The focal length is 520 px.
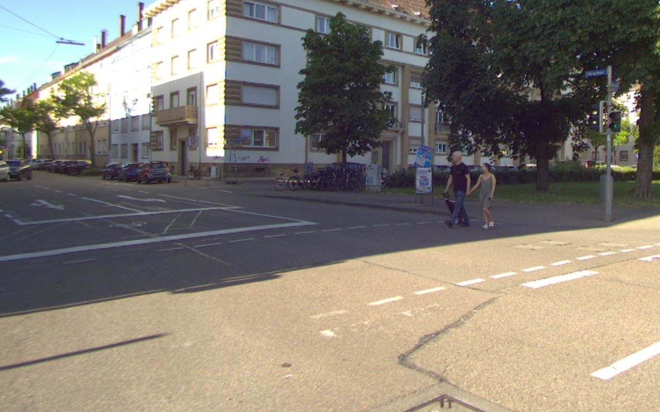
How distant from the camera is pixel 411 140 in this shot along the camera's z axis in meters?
50.1

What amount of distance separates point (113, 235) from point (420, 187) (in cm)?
1033

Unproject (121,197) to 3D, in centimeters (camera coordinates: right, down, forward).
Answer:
(-815, -38, 2183)

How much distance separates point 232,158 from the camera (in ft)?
128

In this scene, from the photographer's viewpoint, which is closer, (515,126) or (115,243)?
(115,243)

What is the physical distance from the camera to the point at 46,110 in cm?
6810

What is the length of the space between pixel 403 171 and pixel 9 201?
55.8ft

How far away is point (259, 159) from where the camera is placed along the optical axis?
1583 inches

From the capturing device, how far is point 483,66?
22176 mm

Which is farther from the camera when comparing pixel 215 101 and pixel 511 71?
pixel 215 101

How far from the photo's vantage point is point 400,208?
692 inches

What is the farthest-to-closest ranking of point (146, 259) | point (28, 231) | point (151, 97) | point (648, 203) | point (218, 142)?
point (151, 97) → point (218, 142) → point (648, 203) → point (28, 231) → point (146, 259)

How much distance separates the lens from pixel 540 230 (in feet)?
36.6

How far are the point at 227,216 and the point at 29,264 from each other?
5.80m

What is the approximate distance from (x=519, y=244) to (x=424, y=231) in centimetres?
244

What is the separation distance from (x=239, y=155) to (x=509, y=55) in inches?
971

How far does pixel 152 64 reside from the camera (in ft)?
166

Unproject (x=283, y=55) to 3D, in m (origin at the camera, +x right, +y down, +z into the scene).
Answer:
(-3.57, -11.27, 40.68)

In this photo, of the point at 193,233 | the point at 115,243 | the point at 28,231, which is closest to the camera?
the point at 115,243

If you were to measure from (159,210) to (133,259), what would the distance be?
8.03 m

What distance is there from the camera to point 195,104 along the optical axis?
42073 millimetres

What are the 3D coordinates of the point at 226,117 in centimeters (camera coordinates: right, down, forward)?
(-739, -617, 3845)

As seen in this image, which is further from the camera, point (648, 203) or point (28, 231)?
point (648, 203)
